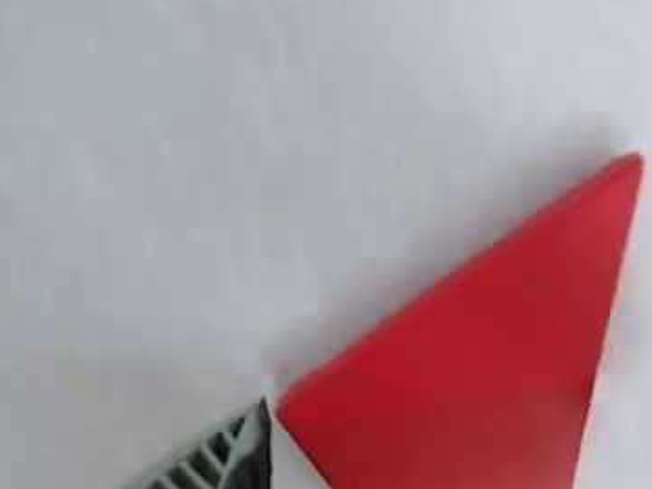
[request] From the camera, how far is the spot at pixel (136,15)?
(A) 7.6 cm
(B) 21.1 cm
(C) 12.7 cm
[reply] C
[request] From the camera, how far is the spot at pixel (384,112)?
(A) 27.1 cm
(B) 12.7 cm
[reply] B
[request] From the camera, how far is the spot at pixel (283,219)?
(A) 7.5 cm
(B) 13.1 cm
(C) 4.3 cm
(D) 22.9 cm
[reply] B
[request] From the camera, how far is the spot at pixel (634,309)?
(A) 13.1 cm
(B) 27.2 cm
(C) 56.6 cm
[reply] A
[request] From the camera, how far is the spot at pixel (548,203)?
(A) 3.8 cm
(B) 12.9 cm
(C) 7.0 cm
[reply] B
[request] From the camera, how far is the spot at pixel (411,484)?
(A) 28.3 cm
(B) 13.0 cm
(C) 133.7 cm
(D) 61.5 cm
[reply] B
